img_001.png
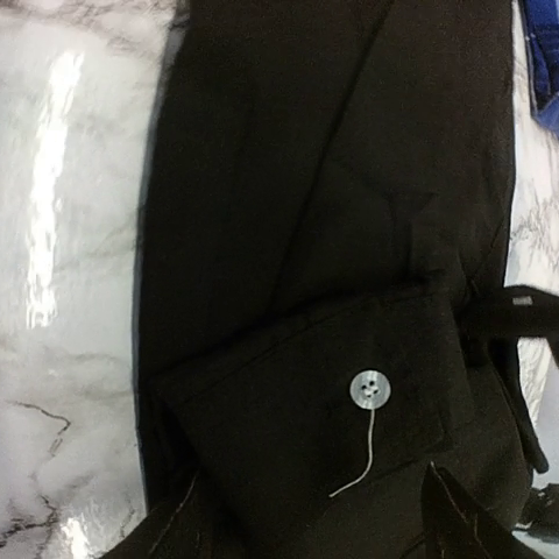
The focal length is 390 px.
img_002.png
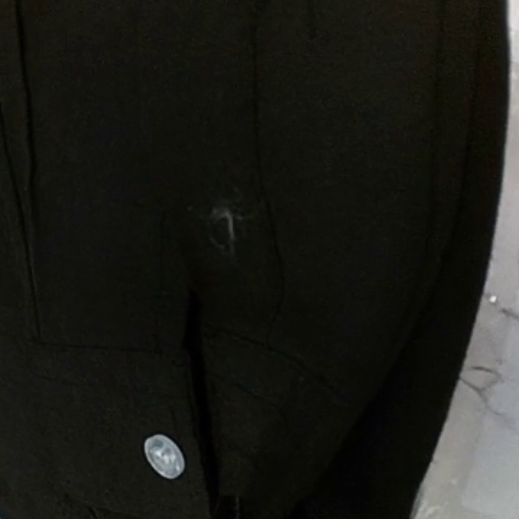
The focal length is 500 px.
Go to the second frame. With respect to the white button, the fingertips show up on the right side of the frame.
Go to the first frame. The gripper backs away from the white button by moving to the left.
